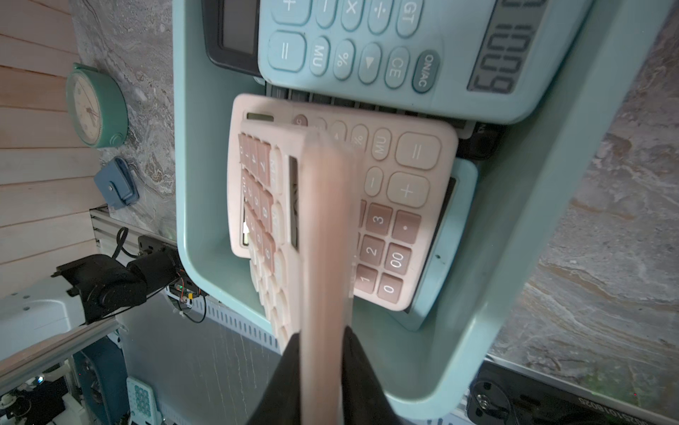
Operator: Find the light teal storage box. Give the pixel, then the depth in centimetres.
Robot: (551,228), 9.2 centimeters
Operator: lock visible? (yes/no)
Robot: No.
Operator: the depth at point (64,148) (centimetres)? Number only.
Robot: 51.2
